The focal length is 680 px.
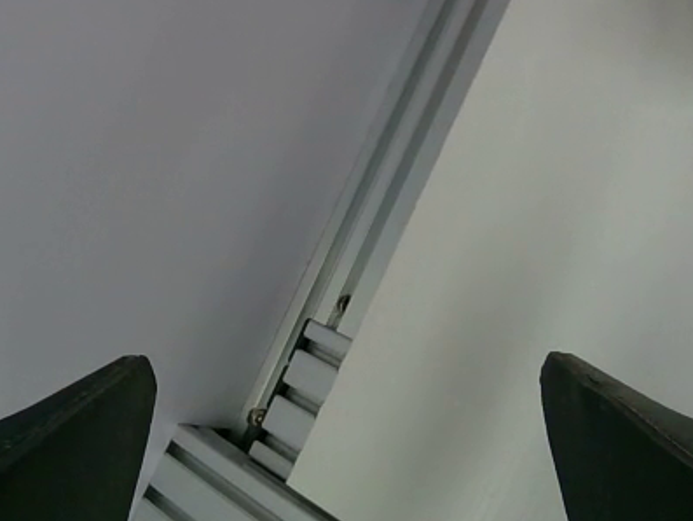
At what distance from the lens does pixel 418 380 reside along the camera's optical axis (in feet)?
1.133

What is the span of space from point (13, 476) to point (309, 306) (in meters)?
0.329

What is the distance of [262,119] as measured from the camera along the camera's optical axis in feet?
1.226

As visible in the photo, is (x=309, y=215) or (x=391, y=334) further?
(x=309, y=215)

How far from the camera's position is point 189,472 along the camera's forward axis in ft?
1.284

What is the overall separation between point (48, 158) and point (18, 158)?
0.013 m

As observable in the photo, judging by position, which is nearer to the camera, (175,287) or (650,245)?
(650,245)

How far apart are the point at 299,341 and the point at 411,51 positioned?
7.73 inches

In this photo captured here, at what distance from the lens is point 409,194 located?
384 mm

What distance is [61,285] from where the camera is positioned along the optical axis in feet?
1.012

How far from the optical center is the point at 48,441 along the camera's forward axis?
0.098 m

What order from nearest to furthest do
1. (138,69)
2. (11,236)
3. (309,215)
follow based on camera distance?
(11,236) < (138,69) < (309,215)

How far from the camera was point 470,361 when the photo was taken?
33.5 cm

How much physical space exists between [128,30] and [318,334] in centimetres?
19.3

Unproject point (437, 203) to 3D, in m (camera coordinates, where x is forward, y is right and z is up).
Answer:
(0.367, 0.048, 0.030)

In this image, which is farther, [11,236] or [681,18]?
[681,18]

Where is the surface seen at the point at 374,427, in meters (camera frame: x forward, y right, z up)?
(0.349, 0.014, -0.086)

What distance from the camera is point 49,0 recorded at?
0.263 meters

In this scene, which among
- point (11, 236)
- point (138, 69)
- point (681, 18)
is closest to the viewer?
point (11, 236)

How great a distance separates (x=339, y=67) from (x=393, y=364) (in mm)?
180

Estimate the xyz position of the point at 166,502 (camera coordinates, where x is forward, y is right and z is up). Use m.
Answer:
(0.395, -0.106, -0.143)

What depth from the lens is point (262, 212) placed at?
0.399 metres

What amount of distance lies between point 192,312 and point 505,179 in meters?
0.184
